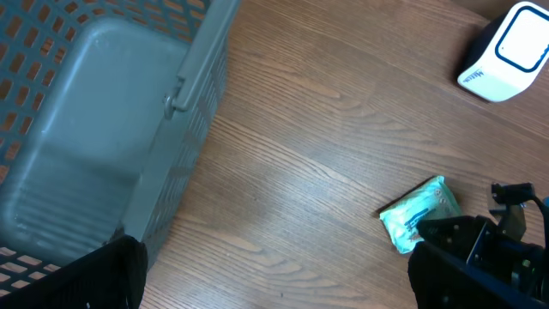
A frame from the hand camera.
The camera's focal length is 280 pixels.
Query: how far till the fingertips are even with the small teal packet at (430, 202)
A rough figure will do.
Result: 29 centimetres
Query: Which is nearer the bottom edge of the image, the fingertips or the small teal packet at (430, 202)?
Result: the fingertips
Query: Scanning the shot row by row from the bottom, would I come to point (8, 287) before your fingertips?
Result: yes
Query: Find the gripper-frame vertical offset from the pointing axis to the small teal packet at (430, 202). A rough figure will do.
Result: 19 centimetres down
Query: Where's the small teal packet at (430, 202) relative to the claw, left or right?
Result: right
